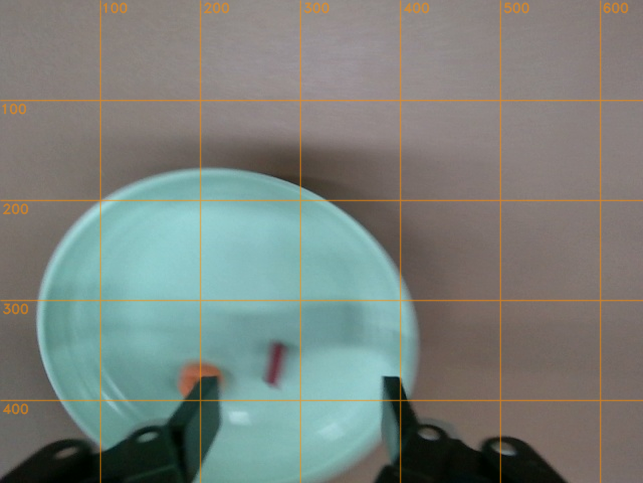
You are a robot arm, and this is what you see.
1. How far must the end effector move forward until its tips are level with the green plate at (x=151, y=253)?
about 1.9 inches
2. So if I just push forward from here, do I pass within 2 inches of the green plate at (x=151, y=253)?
no
